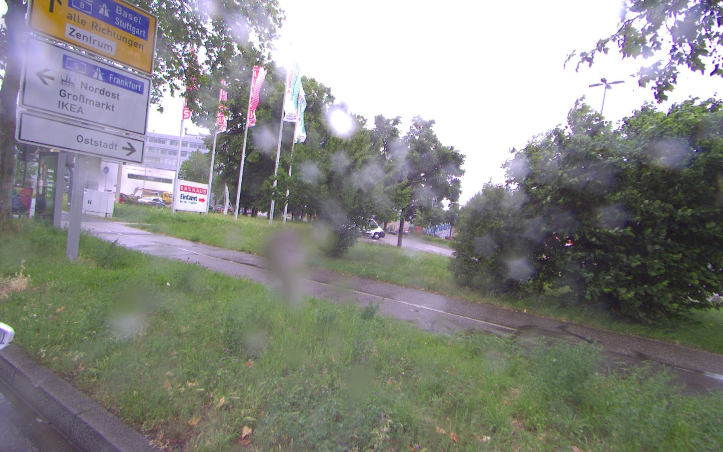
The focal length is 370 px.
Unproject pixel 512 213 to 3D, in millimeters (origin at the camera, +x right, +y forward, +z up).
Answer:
(3670, 9113, 540)

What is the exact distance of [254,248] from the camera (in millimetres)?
13599

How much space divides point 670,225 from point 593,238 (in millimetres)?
1293

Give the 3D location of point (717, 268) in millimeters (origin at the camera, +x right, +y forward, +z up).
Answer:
(7564, 7920, -669)

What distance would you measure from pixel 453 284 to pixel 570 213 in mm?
3511

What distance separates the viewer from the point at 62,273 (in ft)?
20.4

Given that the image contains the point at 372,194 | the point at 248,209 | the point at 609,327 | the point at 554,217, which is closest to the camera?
the point at 609,327

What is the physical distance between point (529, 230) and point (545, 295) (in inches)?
74.2

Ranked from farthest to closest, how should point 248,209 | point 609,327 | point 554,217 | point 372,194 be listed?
point 248,209 > point 372,194 > point 554,217 > point 609,327

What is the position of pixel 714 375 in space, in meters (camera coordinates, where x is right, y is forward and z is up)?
(5.03, 5.31, -1.92)

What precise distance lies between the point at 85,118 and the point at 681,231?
11201 mm

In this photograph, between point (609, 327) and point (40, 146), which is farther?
point (609, 327)

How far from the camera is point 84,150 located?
682 cm

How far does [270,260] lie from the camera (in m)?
11.9

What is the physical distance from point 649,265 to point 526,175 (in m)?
3.56

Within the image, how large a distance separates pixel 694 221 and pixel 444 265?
7540 millimetres

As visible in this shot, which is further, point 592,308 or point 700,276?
point 592,308

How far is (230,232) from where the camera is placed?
16901mm

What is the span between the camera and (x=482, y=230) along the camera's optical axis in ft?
31.3

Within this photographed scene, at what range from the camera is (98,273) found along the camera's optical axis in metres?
6.17

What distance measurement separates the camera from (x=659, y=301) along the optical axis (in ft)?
23.6

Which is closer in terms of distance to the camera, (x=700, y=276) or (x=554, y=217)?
(x=700, y=276)

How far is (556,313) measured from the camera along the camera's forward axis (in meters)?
8.29
